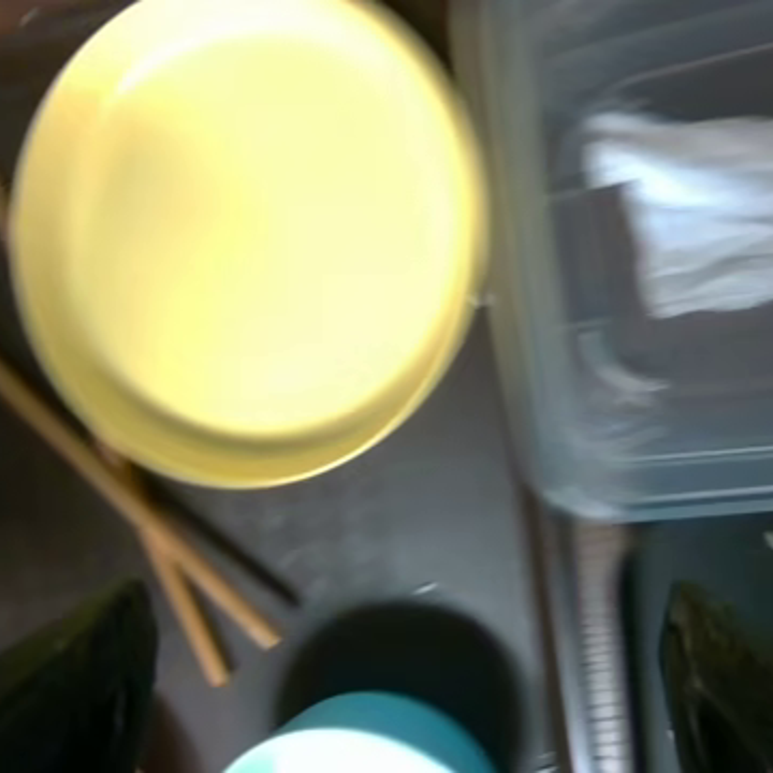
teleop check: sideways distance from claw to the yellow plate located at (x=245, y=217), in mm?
Left 61 millimeters.
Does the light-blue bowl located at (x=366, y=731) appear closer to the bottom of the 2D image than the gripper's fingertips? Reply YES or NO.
YES.
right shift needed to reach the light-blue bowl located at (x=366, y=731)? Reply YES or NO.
NO.
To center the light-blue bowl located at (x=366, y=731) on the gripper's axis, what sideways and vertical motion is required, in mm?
Left 12 millimeters, down 134 millimeters.
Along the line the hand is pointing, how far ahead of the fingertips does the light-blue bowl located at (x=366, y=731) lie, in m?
0.093 meters.
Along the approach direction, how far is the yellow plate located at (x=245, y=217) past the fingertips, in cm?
20.1 centimeters.
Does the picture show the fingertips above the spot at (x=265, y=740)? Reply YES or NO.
YES.
